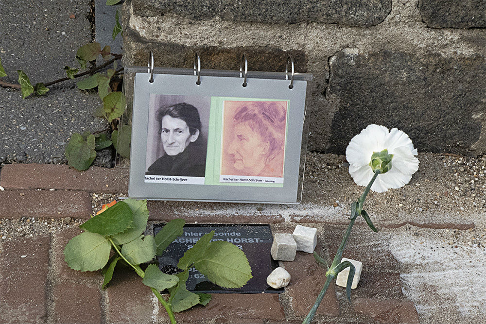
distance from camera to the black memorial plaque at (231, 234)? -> Its depth is about 0.759 m.
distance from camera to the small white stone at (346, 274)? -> Its depth is about 0.702 m.
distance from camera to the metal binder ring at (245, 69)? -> Its depth is about 0.775 m.
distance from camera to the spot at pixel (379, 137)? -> Its depth is about 0.640 m.
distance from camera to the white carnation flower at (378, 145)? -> Its depth is about 0.643 m.
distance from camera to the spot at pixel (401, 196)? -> Its depth is about 0.828 m.
